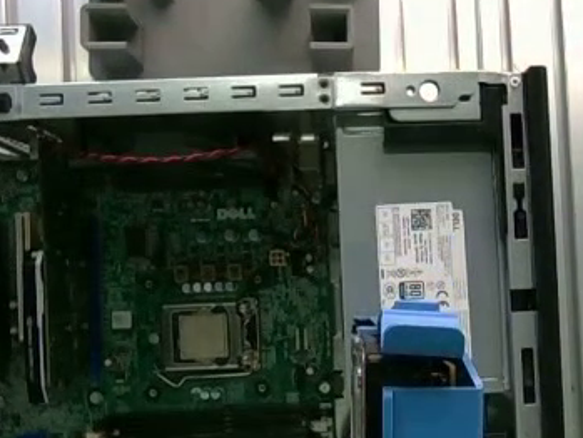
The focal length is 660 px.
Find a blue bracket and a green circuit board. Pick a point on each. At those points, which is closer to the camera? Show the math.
Blue bracket: pixel (431, 423), depth ≈ 12.8 cm
Green circuit board: pixel (187, 331), depth ≈ 44.9 cm
Compare the depths: 12.8 < 44.9
Answer: blue bracket
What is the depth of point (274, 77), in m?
0.30
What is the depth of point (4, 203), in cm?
44.9
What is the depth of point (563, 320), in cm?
48.0
